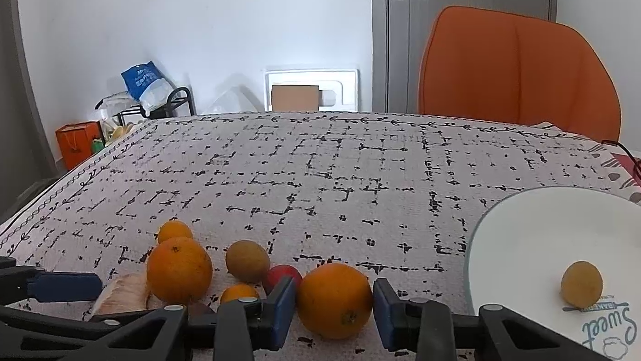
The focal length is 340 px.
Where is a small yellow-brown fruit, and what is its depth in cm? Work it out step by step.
Position in the image: (246, 259)
Endpoints: (235, 277), (259, 245)
Span in the image = √((259 − 235)² + (277 − 245)²) = 40 px
Real span ≈ 2.4 cm
Depth = focal length × real span / span in the image = 340 × 2.4 / 40 = 20.4 cm
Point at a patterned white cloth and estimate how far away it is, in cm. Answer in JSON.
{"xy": [384, 195], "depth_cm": 27.3}
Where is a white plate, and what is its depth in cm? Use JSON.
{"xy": [526, 240], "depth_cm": 19.1}
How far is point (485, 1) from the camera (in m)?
1.271
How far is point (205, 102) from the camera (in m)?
1.791
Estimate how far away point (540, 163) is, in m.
0.313
